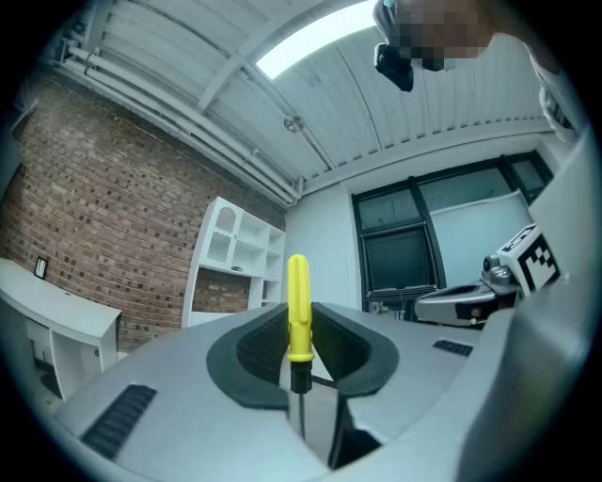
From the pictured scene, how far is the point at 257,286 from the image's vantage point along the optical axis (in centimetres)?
147.9

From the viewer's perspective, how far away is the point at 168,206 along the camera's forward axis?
103.2 centimetres

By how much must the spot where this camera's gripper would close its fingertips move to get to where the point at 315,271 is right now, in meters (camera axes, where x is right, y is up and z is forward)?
(0.199, -0.385, 1.662)

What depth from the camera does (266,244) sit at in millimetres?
1612

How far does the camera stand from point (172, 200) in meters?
1.066

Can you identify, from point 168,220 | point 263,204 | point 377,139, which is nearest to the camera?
point 168,220

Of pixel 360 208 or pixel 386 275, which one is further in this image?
pixel 360 208

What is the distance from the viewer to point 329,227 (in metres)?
1.876

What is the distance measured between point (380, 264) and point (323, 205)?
3.768ft

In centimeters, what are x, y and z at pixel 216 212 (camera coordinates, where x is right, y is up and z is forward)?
(-73.7, 22.4, 115.4)

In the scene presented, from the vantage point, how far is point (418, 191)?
5.033 feet

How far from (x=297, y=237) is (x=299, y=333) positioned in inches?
80.97

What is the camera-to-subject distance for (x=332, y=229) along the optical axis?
6.055 feet

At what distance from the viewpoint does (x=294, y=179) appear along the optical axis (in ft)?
7.537

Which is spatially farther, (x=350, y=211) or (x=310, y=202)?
(x=310, y=202)

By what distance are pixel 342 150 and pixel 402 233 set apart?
4.490 ft

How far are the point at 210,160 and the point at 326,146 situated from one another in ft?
4.904

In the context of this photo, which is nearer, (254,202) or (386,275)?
(386,275)

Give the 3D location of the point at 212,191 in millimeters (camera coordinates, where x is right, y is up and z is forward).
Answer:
(-995, 523, 1429)

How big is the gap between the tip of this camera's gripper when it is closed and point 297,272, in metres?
0.027

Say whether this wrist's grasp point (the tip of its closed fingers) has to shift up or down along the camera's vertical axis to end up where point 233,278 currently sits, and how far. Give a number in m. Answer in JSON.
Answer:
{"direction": "down", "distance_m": 0.409}

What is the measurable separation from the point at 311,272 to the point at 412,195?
1.788 meters

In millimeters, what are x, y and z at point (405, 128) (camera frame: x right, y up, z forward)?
(1325, 1356, 1250)

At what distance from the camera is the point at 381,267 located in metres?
1.656

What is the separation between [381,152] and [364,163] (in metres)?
0.279

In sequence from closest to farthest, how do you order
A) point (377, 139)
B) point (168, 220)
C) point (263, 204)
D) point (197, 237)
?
point (168, 220), point (197, 237), point (377, 139), point (263, 204)

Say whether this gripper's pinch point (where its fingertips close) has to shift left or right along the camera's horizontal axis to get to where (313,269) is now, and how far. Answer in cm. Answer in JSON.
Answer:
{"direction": "right", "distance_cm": 17.7}
